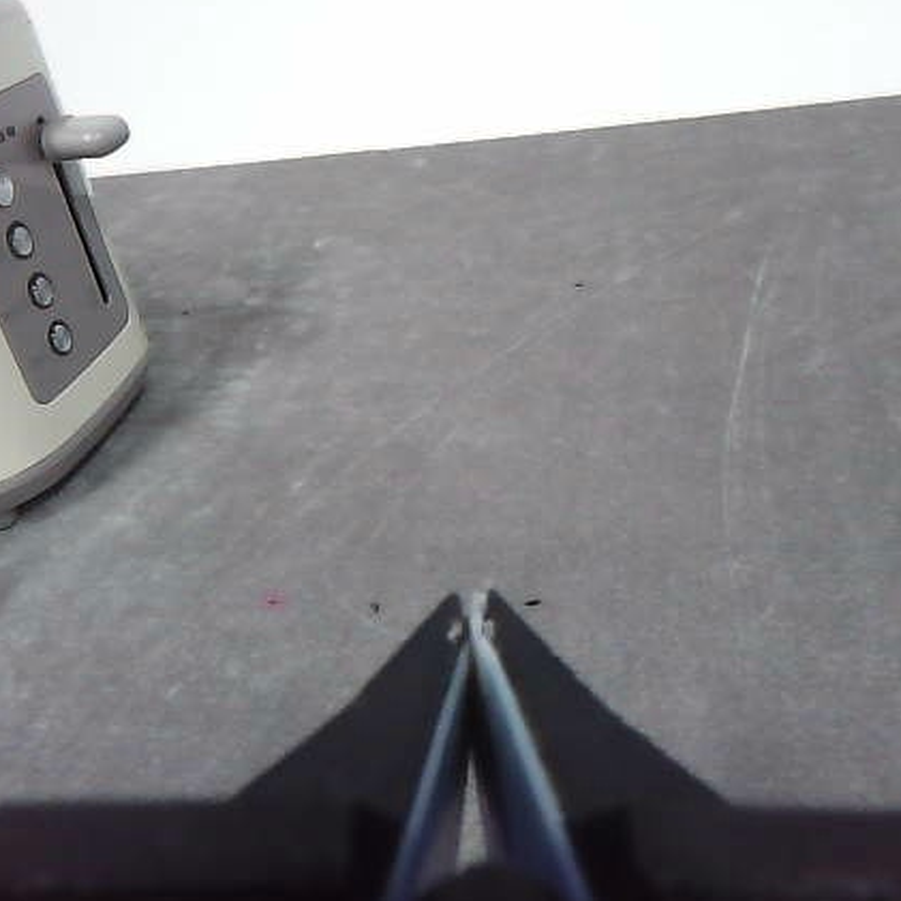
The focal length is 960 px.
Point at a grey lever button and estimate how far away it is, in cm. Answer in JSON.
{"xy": [73, 135], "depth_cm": 37.4}
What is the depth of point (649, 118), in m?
0.736
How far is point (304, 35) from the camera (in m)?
0.735
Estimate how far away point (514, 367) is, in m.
0.446
